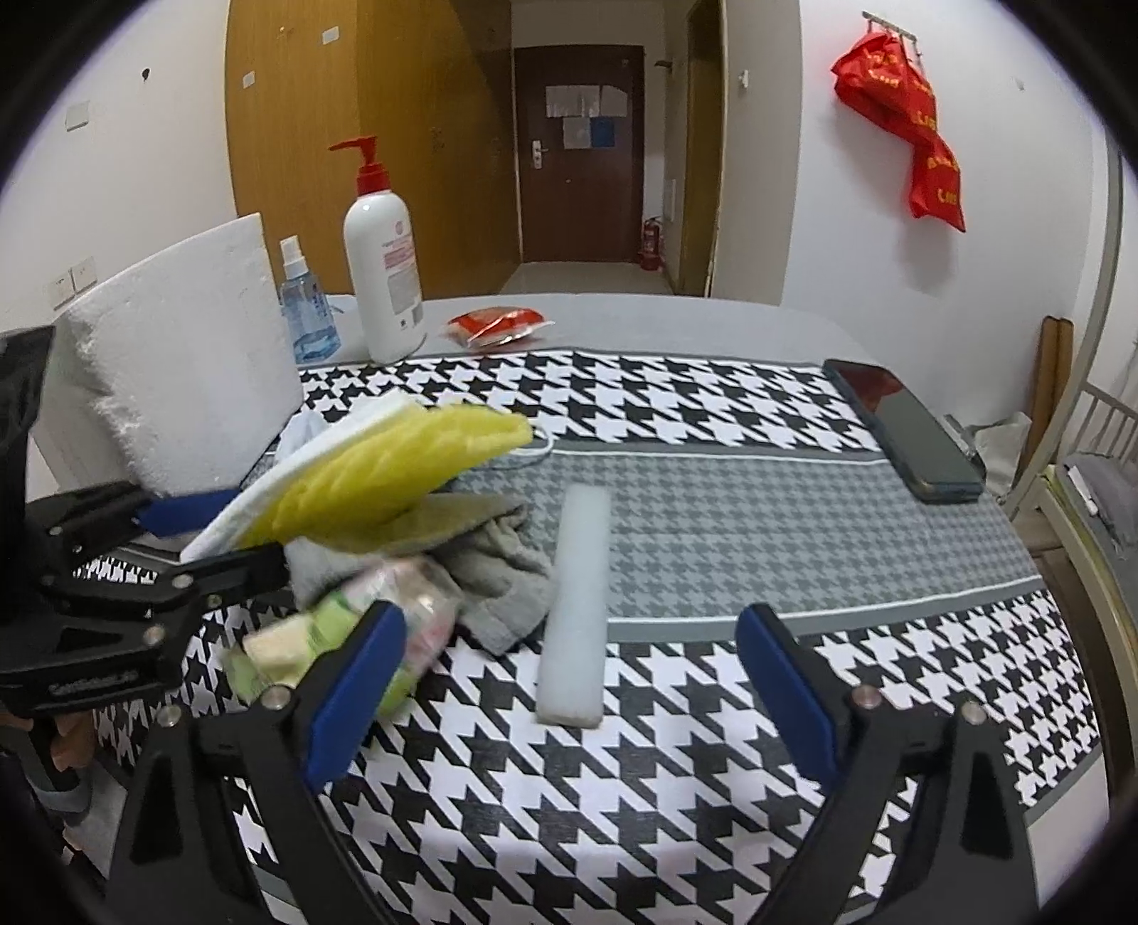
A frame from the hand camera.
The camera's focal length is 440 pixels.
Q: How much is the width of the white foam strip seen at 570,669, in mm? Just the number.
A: 20
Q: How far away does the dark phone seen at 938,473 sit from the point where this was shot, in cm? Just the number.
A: 20.2
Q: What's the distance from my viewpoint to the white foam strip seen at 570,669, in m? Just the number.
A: 0.137
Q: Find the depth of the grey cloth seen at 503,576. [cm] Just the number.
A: 15.5
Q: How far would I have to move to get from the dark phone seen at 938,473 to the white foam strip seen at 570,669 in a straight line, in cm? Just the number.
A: 25.1
